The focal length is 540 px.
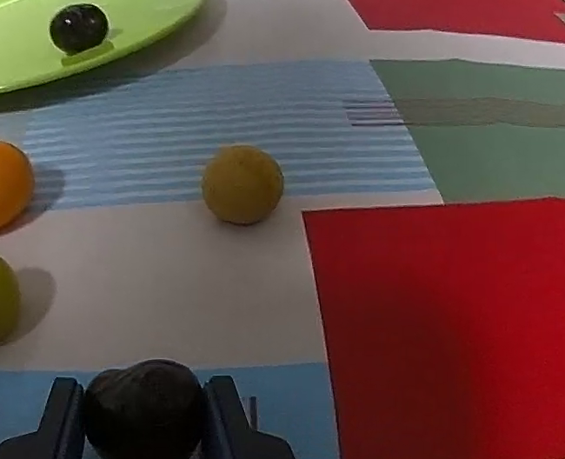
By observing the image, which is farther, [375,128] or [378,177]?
[375,128]

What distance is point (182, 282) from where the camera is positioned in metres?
0.162

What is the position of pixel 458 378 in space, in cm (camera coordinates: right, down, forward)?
(5.2, 4.1, 14.5)

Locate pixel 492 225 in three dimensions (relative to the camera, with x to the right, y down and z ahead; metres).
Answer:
(0.079, -0.002, 0.188)

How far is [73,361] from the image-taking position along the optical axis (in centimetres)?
14.0

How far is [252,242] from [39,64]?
16.5cm

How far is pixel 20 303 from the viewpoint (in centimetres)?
14.0

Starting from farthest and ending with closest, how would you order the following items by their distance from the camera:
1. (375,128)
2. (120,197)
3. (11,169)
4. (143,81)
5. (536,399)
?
(143,81)
(375,128)
(120,197)
(11,169)
(536,399)

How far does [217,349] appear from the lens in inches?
5.77

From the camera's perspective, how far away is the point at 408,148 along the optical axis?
217 millimetres

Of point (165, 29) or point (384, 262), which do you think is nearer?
point (384, 262)

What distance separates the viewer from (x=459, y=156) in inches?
8.48

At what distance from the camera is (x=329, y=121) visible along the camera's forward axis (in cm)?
22.7

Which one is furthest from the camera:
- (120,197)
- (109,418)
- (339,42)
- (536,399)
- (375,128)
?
(339,42)

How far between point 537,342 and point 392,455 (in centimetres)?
6.3

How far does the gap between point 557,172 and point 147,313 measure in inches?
7.12

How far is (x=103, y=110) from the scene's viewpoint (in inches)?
8.97

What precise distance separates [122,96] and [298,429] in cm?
17.4

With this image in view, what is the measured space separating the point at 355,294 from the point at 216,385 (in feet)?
0.223

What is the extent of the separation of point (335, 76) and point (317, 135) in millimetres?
52

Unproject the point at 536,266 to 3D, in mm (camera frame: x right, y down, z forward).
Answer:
(92, 12, 176)

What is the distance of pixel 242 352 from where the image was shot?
0.147m

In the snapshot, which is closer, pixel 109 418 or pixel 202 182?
pixel 109 418
